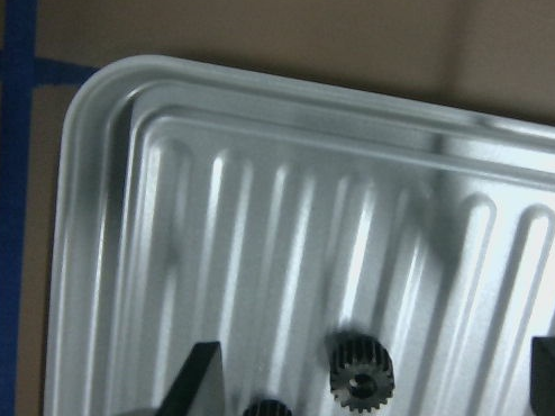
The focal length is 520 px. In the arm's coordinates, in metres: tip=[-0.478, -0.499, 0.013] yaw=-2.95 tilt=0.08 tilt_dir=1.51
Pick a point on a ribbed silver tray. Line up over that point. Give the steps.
Ribbed silver tray: pixel (266, 215)
Where the gripper would land: (372, 333)
Offset right in the picture: about -0.034 m
Offset up in the picture: about 0.041 m
Picture right, in the arm's axes = (cos(yaw), sin(yaw)) = (cos(-2.95), sin(-2.95)) = (-0.982, -0.190)
Picture up, in the arm's axes = (-sin(yaw), cos(yaw)) = (0.190, -0.982)
Move = offset right * picture right + offset up * picture up = -0.034 * (-0.982, -0.190) + 0.041 * (0.190, -0.982) = (0.041, -0.034) m
Goal = tip + move = (-0.478, -0.499) + (0.041, -0.034) = (-0.437, -0.533) m
Distance to move = sqrt(0.041^2 + (-0.034)^2) = 0.053 m
Already lined up (within 0.02 m)? 0.053 >= 0.02, so no
